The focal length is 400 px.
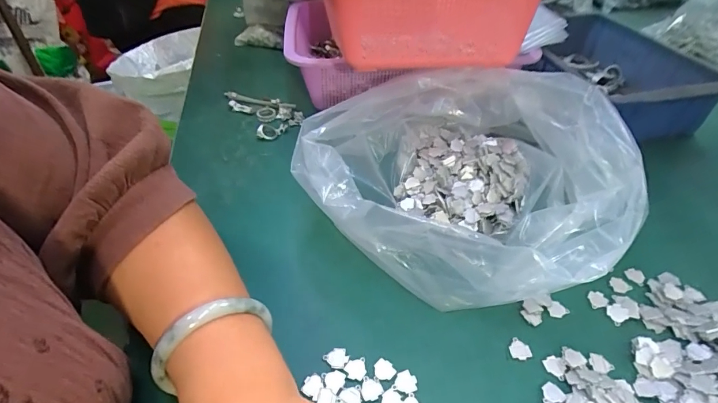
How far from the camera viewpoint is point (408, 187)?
0.377 m

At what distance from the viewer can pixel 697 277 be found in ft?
1.123

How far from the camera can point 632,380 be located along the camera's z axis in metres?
0.272

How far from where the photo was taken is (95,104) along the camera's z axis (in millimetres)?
252

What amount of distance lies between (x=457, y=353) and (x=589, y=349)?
0.093 meters

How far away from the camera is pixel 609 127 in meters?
0.331

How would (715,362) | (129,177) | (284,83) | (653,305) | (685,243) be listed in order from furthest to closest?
(284,83) > (685,243) > (653,305) > (715,362) > (129,177)

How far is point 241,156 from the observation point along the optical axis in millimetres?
446

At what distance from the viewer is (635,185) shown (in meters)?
0.301

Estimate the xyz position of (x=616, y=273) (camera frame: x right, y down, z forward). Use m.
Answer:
(0.215, 0.060, 0.338)

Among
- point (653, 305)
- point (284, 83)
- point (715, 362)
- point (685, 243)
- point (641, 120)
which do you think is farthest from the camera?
point (284, 83)

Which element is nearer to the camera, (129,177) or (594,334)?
(129,177)

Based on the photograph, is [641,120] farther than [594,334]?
Yes

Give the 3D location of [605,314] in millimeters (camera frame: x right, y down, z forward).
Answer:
(191, 87, 313)

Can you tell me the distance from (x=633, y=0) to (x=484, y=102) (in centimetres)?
70.9

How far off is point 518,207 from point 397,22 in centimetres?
26.2

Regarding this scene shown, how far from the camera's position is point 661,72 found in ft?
1.775

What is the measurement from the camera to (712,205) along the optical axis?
0.414 metres

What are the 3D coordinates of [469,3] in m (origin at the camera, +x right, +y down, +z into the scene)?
(0.106, -0.191, 0.390)

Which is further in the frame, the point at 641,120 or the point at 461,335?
the point at 641,120

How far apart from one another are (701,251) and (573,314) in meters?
0.159

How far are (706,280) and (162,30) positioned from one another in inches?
41.56

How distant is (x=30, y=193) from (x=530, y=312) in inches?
12.96
